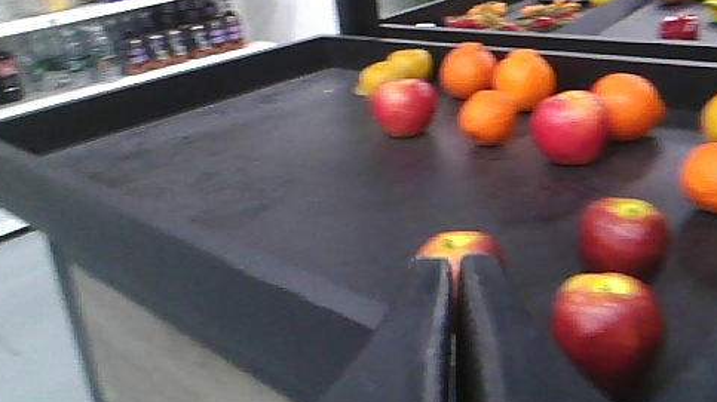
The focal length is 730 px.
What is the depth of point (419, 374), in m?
0.08
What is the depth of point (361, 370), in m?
0.08
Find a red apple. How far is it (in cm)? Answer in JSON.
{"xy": [606, 313], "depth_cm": 48.3}
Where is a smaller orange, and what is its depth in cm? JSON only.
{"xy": [487, 116], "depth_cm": 99.2}
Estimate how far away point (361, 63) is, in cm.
152.8
